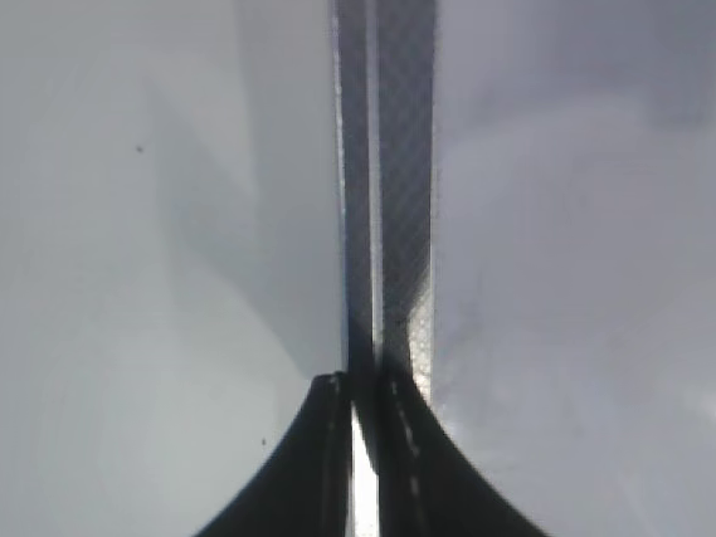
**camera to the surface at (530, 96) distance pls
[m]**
The camera is 0.102 m from the surface at (530, 96).

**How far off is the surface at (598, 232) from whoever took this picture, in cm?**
Estimated at 11.3 cm.

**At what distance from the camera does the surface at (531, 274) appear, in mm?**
About 114 mm from the camera.

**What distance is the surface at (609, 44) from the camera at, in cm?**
The camera is 10.0 cm from the surface at (609, 44).

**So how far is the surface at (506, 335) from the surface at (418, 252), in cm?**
Estimated: 2.5 cm.

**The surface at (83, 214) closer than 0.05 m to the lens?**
no

